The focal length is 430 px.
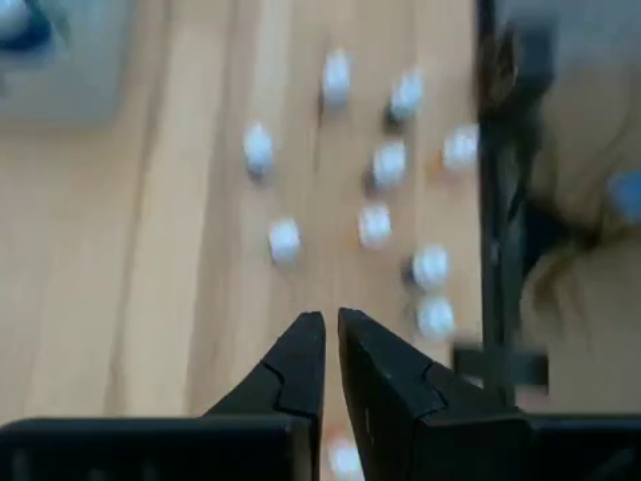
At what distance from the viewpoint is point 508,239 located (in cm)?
29.5

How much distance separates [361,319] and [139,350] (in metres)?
0.20

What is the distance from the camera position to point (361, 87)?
1.002ft

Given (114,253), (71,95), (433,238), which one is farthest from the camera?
(433,238)

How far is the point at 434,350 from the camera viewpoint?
275 mm

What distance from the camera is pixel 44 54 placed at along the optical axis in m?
0.21

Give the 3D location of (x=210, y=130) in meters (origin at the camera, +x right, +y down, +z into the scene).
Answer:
(-0.075, -0.074, 0.288)

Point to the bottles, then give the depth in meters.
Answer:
(389, 163), 0.256 meters

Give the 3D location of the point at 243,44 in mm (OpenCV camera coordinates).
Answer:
(-55, -138, 303)

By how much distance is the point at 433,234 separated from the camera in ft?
0.95

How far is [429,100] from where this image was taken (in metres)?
0.31

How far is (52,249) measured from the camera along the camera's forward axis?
0.856 ft

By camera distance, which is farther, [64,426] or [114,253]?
[114,253]

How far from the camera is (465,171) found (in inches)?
11.86

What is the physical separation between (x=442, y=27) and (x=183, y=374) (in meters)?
0.30

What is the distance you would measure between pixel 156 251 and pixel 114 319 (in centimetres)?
4.9

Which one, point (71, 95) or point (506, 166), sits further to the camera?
point (506, 166)
